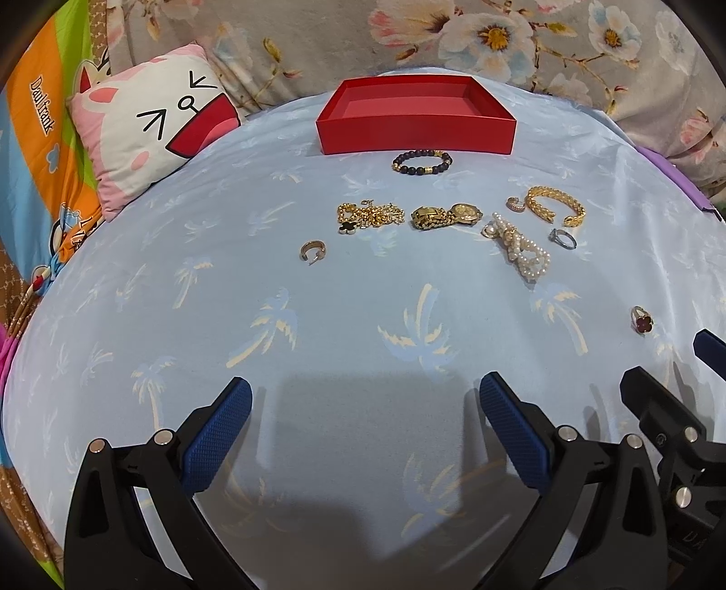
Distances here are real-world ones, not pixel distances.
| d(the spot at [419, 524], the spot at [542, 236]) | 8.1 inches |
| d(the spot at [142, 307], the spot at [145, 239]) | 5.1 inches |
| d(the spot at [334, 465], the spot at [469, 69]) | 27.4 inches |
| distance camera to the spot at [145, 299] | 7.4 inches |
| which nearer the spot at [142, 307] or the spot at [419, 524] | The spot at [419, 524] |
